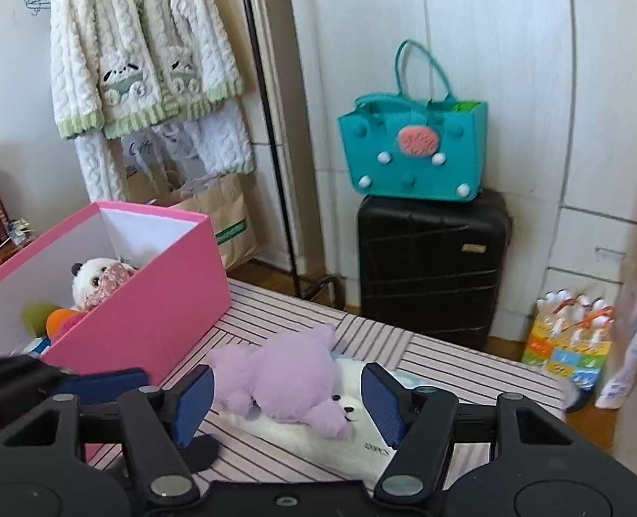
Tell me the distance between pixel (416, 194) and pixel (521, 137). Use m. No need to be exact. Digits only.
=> 0.31
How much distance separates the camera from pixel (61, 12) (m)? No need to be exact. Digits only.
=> 0.69
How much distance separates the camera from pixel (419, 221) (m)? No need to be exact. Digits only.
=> 0.82
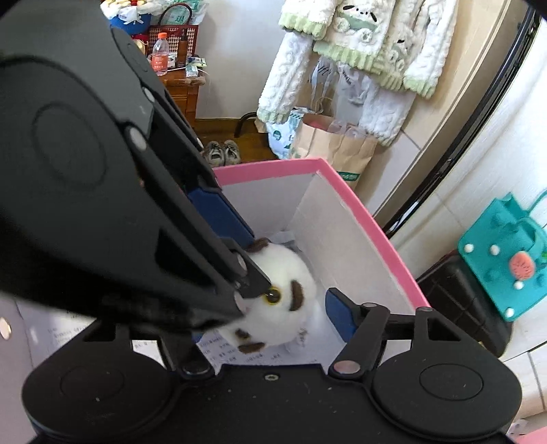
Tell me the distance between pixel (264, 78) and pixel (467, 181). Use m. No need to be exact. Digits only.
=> 1.10
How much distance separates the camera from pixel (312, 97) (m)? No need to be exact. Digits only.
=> 1.15
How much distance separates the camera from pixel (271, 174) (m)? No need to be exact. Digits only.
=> 0.17
